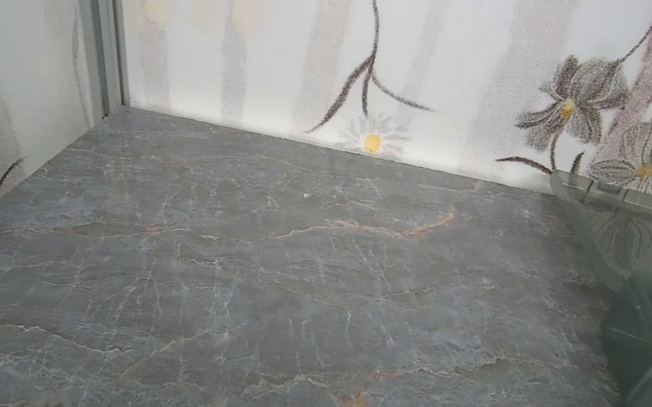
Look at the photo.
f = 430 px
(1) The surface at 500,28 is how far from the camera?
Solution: 43.6 centimeters
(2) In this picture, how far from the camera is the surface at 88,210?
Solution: 31.3 centimeters
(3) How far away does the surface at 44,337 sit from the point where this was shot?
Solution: 22.5 centimeters
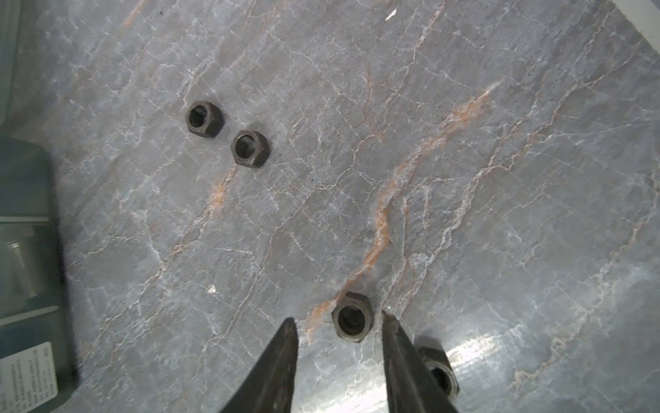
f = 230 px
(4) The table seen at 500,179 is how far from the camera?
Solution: 12.4 centimeters
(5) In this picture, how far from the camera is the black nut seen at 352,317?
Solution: 12.9 centimeters
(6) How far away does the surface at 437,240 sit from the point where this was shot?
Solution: 12.8 centimeters
